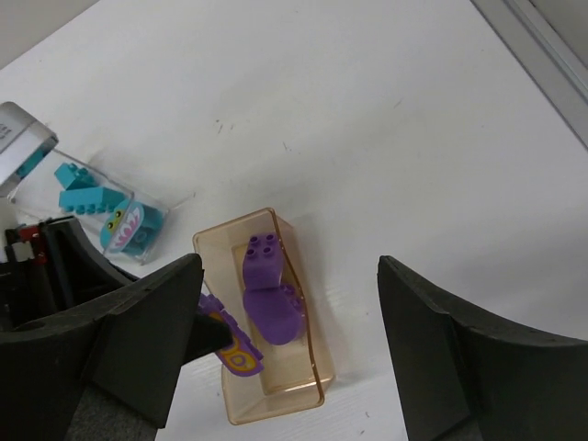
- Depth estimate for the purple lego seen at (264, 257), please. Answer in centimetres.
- About 32 centimetres from the camera.
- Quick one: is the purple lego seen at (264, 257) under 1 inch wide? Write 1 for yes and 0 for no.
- 0
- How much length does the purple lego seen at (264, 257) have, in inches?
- 2 inches, roughly.
